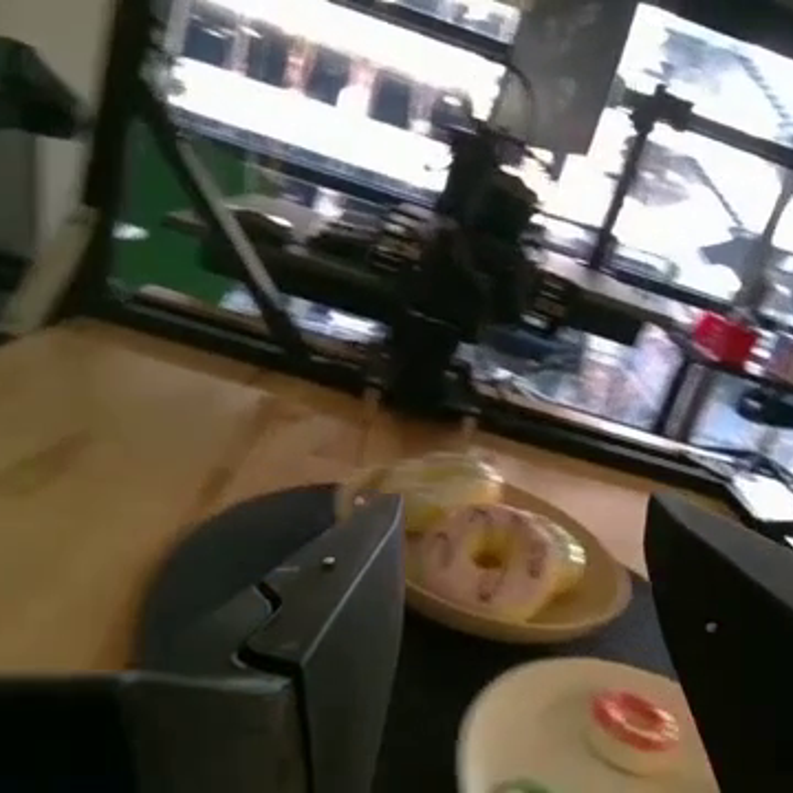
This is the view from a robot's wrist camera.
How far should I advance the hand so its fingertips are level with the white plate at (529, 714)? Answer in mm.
181 millimeters.
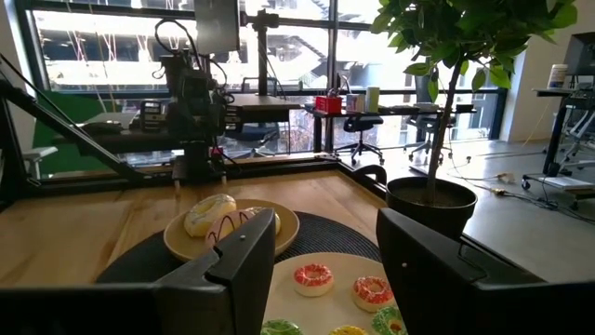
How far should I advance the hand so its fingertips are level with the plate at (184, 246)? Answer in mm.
268 millimeters.
